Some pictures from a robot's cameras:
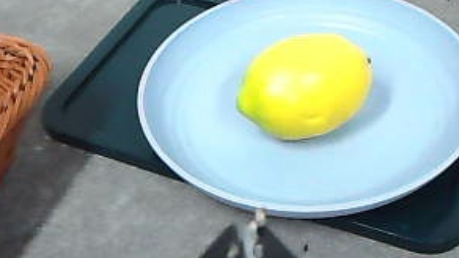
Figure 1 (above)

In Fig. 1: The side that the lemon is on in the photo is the right.
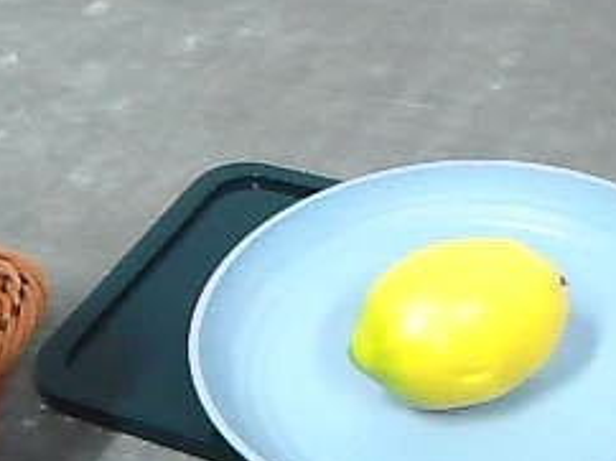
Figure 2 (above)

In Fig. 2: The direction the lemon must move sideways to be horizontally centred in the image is left.
